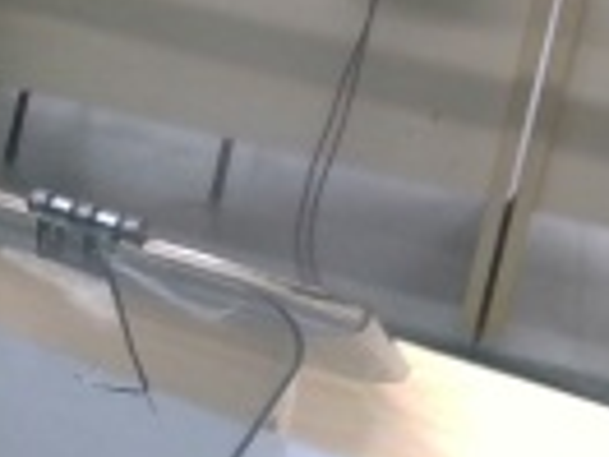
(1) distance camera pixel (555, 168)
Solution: Approx. 1.45 metres.
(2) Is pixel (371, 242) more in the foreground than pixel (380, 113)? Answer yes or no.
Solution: No.
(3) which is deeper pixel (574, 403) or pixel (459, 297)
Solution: Pixel (459, 297).
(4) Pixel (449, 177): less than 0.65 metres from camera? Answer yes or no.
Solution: No.
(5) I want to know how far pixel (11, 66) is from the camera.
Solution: Approx. 1.63 metres.
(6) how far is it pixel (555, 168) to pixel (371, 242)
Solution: Approx. 0.45 metres.
